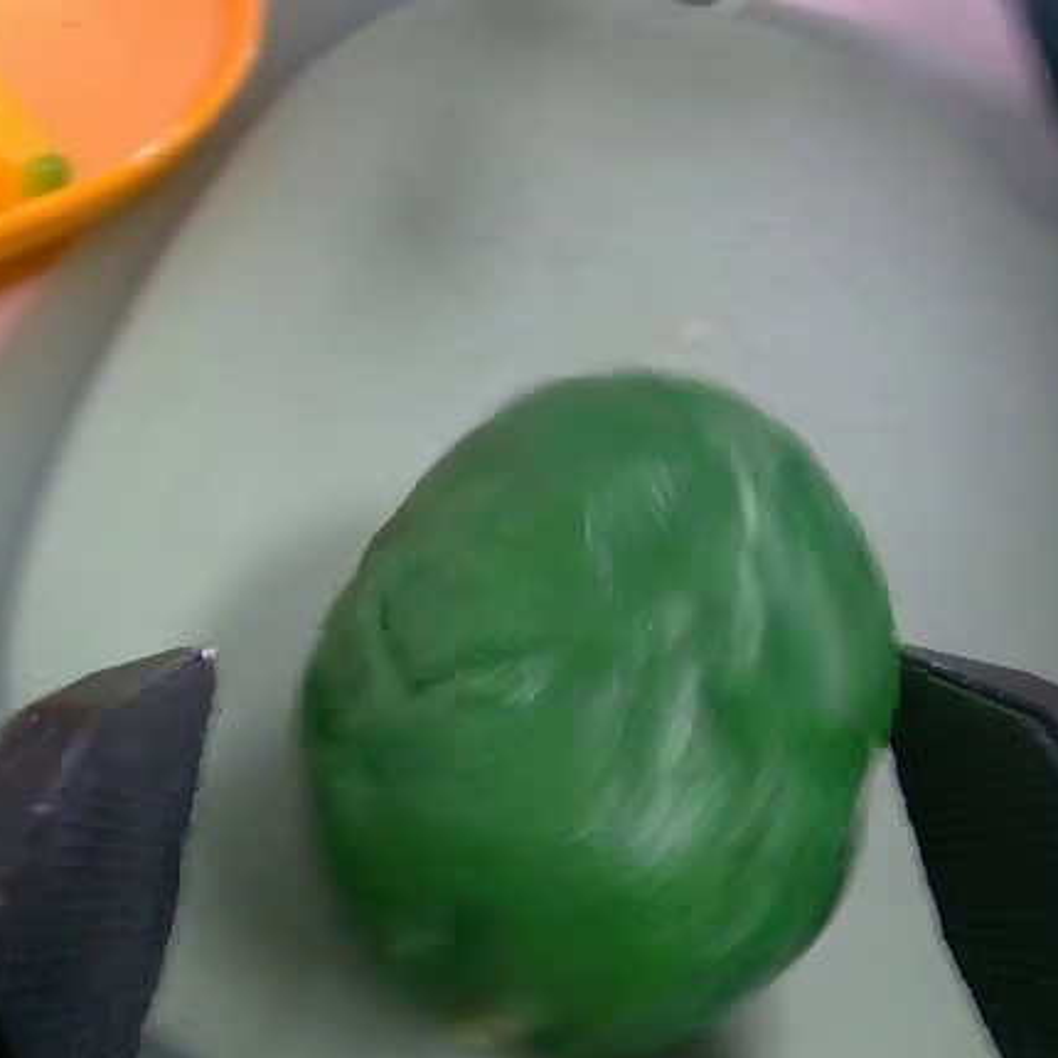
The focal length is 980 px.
Q1. How wide is the vegetable from the gripper's point of view (m)? Tell me briefly.
A1. Somewhere near 0.050 meters.

